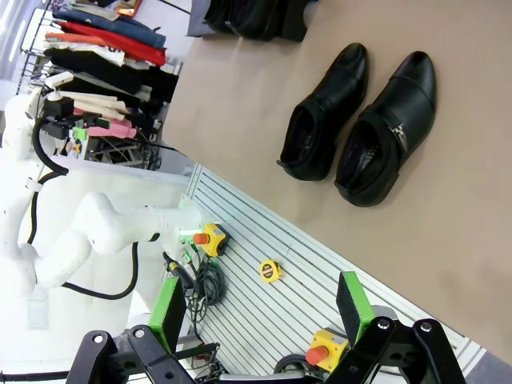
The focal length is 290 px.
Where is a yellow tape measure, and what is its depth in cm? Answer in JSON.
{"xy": [271, 271], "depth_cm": 75.1}
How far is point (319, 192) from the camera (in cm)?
53.6
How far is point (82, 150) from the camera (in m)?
2.63
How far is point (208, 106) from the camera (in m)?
0.81
